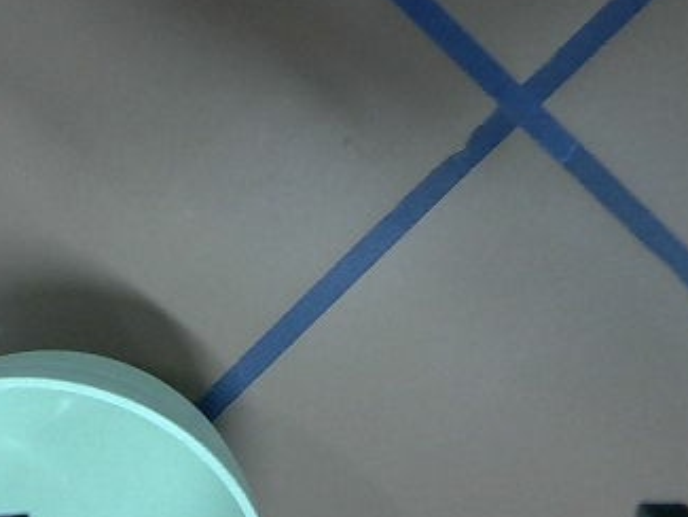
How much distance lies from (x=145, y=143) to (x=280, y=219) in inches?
2.07

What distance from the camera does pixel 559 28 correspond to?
1.054ft

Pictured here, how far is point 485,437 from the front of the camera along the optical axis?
1.200 ft

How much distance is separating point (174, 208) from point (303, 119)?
2.10 inches

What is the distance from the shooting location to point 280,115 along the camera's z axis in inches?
12.69

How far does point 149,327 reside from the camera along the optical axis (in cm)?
34.2

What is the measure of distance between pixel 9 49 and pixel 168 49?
5.2 centimetres

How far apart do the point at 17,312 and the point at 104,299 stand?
31 mm

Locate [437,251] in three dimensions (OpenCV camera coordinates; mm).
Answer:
(32, -3, 342)

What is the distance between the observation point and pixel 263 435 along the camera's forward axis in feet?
1.178

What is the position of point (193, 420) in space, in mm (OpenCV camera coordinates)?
(-48, 51, 313)

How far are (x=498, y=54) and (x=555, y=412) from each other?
130 millimetres

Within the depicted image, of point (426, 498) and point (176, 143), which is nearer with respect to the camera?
point (176, 143)

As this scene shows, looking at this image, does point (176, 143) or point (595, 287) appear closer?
point (176, 143)

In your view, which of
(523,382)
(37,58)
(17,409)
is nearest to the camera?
(37,58)

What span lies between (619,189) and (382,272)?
0.084 metres

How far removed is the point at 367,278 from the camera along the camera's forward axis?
343 millimetres

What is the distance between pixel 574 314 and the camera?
35.3 centimetres

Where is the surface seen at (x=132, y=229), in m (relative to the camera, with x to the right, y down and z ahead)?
(-0.072, -0.010, 0.331)

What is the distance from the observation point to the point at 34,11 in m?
0.305

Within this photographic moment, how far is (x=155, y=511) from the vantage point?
0.350 m

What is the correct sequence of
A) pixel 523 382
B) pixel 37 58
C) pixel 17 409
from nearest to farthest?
pixel 37 58 < pixel 17 409 < pixel 523 382
